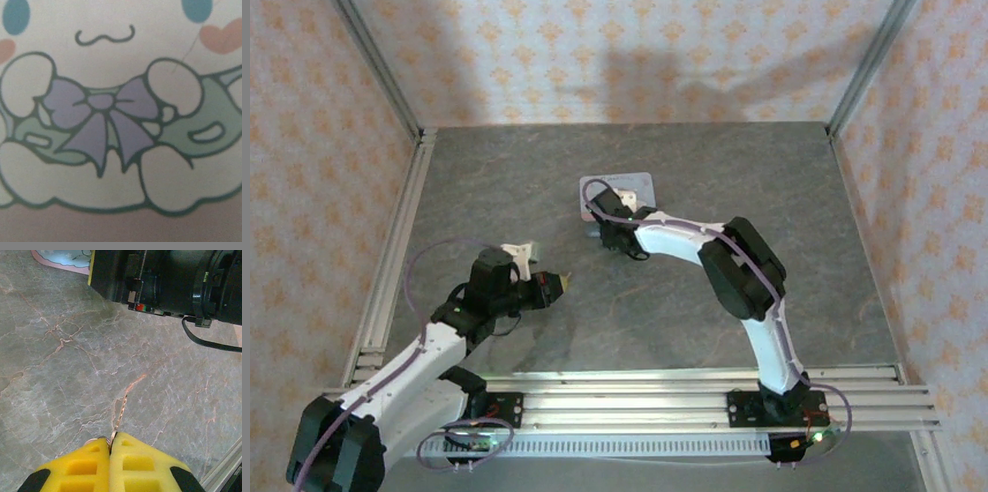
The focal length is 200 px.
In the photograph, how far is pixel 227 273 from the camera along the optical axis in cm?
13.8

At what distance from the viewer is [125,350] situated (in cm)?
27.2

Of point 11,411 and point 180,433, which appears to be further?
point 180,433

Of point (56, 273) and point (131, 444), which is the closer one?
point (131, 444)

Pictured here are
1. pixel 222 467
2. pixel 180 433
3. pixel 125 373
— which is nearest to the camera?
pixel 125 373

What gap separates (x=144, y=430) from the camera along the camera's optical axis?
0.877ft

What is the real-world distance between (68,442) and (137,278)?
15.9 cm

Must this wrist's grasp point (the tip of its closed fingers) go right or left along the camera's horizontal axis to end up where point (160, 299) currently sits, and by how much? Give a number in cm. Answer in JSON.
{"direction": "right", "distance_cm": 3.9}

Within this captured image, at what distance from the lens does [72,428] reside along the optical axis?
193 mm

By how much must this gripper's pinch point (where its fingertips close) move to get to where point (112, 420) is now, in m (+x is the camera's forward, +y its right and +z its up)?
(0.138, -0.005, -0.023)

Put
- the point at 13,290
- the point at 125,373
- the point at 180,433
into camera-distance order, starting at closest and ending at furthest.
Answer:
the point at 13,290 < the point at 125,373 < the point at 180,433

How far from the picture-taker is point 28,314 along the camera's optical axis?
18.3 cm

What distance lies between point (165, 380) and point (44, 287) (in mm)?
222

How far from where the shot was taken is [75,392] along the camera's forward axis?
0.203 m

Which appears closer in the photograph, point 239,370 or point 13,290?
point 13,290

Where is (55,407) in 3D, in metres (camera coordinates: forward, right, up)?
(0.185, -0.062, -0.034)

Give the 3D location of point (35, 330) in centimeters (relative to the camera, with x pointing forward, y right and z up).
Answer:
(18.6, -8.2, 3.9)

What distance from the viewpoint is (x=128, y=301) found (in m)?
0.177

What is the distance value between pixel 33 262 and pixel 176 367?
0.268 metres

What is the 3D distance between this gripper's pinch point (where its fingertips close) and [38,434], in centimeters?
10.3

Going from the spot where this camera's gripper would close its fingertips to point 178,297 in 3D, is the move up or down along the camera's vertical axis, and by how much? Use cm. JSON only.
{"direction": "up", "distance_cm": 9.3}

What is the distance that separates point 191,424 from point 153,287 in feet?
0.882

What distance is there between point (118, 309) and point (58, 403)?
0.522 feet

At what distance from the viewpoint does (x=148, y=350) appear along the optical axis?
1.019 ft

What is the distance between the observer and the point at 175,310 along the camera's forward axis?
17.3 centimetres

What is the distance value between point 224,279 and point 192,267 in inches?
0.95

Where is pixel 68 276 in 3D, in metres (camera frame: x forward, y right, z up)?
(0.227, -0.062, 0.110)
